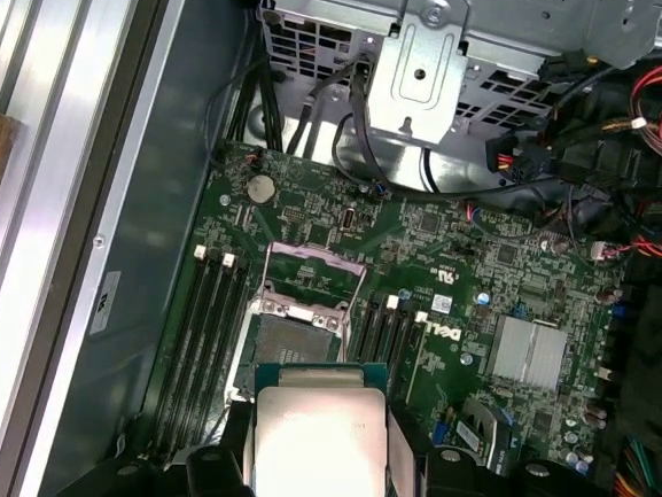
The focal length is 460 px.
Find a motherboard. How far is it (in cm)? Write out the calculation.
Pixel: (309, 268)
Opposite edges: (174, 292), (595, 395)
Size in the image = √((595 − 174)² + (395 − 292)²) = 433 px
Real size ≈ 30.4 cm
Depth = focal length × real size / size in the image = 460 × 30.4 / 433 = 32.3 cm
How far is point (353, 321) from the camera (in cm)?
32.0
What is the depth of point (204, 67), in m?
0.259
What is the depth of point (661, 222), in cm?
28.7
